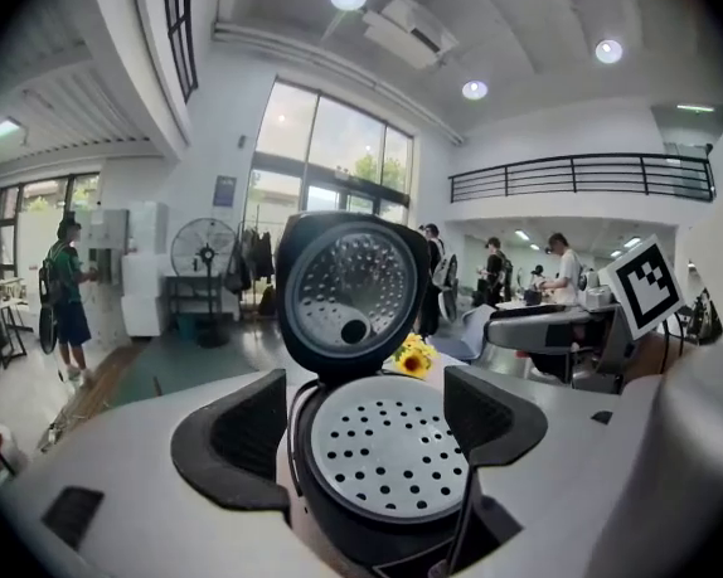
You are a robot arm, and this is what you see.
Ranking the surface at column 306, row 111 and the steamer tray @ column 386, row 453 by distance from the camera, which comes out farther? Answer in a sentence.
The surface at column 306, row 111 is the more distant one.
For this image, determine the depth of the surface at column 422, row 295. Tell me briefly.
Roughly 0.35 metres.
Depth-wise, the surface at column 321, row 106 or the surface at column 490, row 355: which comes first? Tell me briefly.
Looks like the surface at column 490, row 355.
How far is the surface at column 490, row 355 to the steamer tray @ column 386, row 453? Tell me briefly.
Roughly 2.70 metres in a straight line.
What is the distance between the camera and the surface at column 250, row 242? Tell me briefly.
Close to 2.33 metres.
The surface at column 203, row 195 is how far from the camera? Tell me briefly.
Roughly 2.03 metres.
Taking 1 metre as the threshold, is the surface at column 425, row 316 beyond it from the camera? (Y/N)
Y
